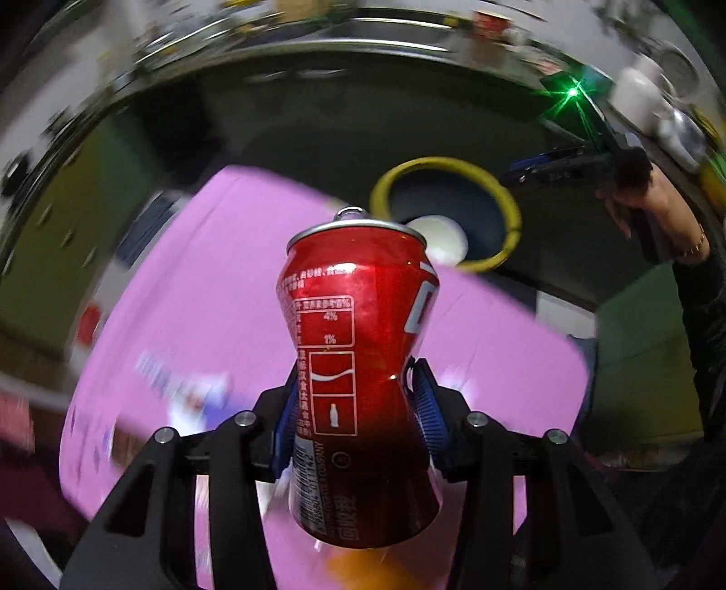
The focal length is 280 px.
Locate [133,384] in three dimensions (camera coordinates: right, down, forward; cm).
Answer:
(-29.6, 11.2, 26.1)

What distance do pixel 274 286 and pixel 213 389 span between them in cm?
13.6

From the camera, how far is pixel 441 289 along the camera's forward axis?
30.1 centimetres

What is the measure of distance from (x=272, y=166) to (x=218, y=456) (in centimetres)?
111.9

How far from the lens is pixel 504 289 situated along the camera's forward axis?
1079 mm

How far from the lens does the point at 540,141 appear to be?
0.507 m

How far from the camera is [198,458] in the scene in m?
0.063

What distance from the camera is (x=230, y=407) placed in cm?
25.5

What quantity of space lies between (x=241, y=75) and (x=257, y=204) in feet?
2.085

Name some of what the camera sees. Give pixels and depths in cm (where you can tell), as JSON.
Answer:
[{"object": "yellow-rimmed dark bin", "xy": [494, 181]}, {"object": "dented red soda can", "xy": [358, 363], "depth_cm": 8.4}, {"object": "pink tablecloth", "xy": [204, 295], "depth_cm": 30.4}, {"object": "white cup", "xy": [447, 242], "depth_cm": 55.2}]

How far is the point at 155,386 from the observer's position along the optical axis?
0.864ft

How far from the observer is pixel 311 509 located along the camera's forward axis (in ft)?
0.244

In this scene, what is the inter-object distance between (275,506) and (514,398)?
27.2cm

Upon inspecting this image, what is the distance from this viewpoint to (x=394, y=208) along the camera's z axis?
499 mm

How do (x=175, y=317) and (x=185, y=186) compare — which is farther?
(x=185, y=186)

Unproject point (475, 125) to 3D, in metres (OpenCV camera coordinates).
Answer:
(0.290, -0.433, 0.560)

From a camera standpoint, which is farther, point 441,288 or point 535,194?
point 535,194

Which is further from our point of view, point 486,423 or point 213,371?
point 213,371
